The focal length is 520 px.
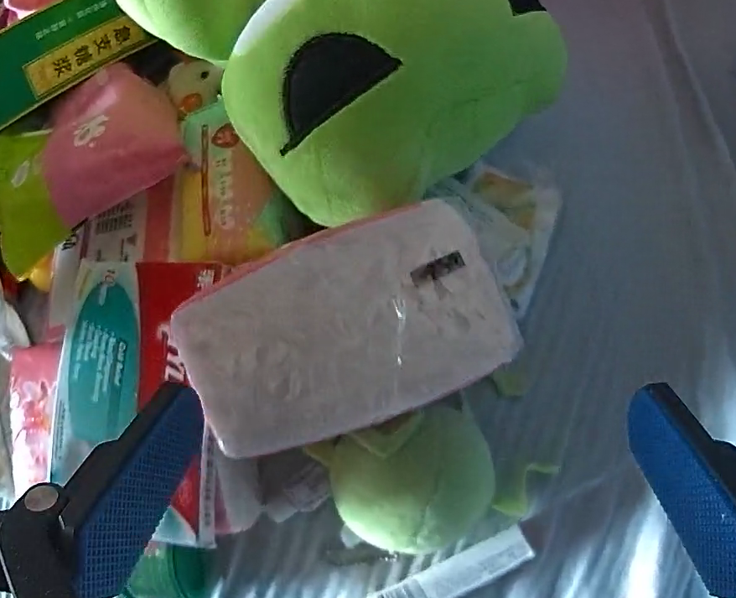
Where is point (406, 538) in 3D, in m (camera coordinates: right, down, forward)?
(0.013, 0.091, 0.180)

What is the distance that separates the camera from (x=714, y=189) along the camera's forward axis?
0.778ft

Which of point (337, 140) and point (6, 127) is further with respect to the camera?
point (6, 127)

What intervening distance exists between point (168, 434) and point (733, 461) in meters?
0.11

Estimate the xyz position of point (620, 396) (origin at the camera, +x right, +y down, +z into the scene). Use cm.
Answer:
(11.6, 4.8, 21.8)

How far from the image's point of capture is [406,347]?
14.3cm

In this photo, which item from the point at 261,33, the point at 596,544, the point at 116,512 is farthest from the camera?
the point at 596,544

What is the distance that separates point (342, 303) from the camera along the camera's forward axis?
0.477 feet

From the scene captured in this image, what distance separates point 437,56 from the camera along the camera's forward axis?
0.14m

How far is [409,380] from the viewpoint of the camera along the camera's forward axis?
5.60 inches

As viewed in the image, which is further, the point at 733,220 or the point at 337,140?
the point at 733,220

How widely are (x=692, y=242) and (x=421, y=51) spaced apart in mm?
184

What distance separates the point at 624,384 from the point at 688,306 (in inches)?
2.10

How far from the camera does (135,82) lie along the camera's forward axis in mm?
225

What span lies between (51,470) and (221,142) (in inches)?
6.38

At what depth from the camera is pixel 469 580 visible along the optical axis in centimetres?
19.0

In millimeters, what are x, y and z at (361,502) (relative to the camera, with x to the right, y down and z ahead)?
(-4, 77, 185)

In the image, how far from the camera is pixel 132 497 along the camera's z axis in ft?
0.29

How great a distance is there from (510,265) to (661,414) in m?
0.15

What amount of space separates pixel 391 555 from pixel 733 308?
0.680 feet

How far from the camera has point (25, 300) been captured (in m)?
0.26

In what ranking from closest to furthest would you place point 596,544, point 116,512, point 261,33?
1. point 116,512
2. point 261,33
3. point 596,544

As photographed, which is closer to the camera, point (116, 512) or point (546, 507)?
point (116, 512)
